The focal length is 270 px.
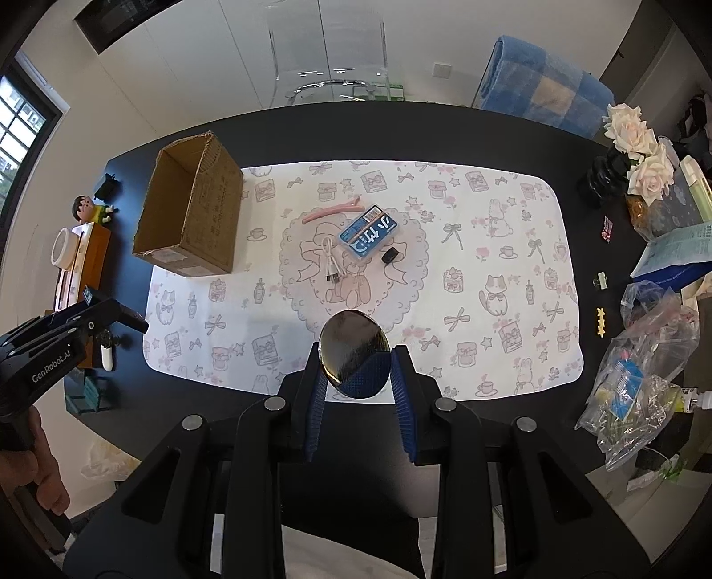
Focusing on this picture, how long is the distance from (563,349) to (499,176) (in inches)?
12.78

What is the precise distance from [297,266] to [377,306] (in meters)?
0.134

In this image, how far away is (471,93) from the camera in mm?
1095

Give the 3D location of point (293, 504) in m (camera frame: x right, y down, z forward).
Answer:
(-0.098, 0.349, 0.319)

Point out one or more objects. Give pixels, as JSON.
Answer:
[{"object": "round mirror", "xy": [354, 352]}]

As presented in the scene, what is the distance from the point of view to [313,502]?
32.0 cm

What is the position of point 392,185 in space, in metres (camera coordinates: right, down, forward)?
(0.059, -0.160, 0.432)

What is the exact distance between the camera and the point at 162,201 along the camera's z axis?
1.143 feet

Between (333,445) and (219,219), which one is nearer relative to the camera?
(333,445)

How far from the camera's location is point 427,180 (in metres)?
0.432

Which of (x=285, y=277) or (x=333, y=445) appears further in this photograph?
(x=285, y=277)

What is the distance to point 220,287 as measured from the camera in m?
0.408

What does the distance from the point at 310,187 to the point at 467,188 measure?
0.268 m

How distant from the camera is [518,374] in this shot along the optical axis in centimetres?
35.0

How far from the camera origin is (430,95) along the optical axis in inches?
45.49

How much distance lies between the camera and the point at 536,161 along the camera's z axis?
43.7 centimetres

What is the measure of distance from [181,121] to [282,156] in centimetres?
149.6

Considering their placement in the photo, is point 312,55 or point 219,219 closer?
point 219,219
